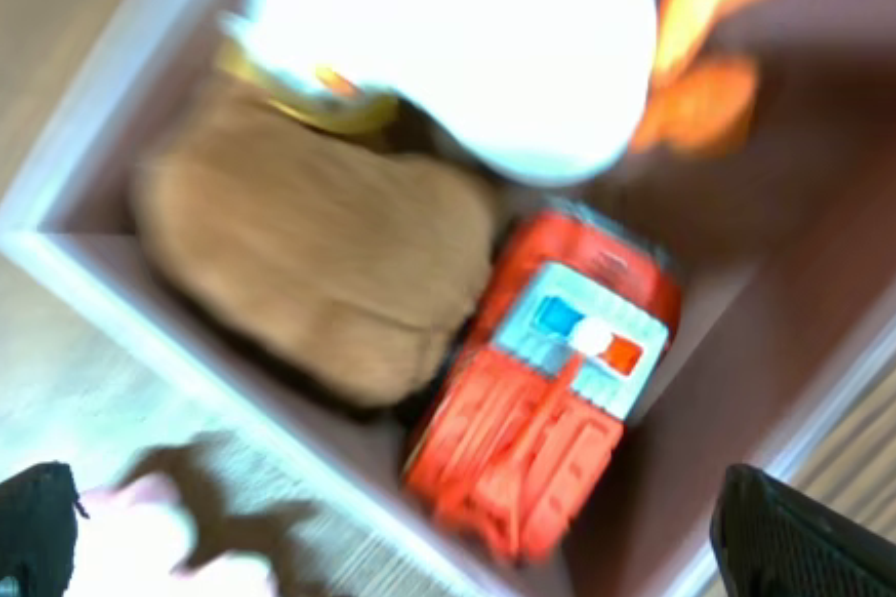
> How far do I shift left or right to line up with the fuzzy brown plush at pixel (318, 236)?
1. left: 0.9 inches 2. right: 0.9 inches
1
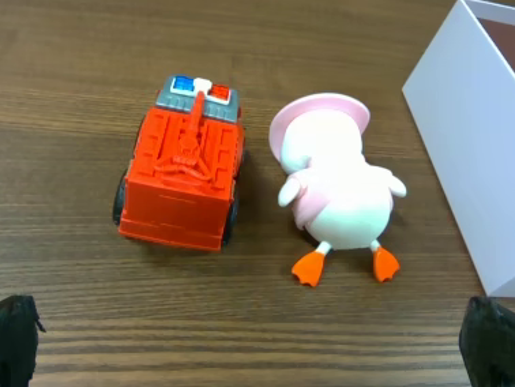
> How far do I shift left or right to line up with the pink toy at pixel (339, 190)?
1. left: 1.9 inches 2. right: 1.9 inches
2
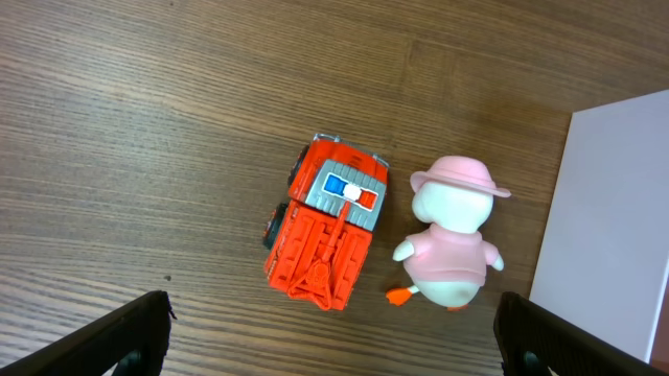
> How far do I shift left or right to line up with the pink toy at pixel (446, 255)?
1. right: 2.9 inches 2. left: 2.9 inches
1
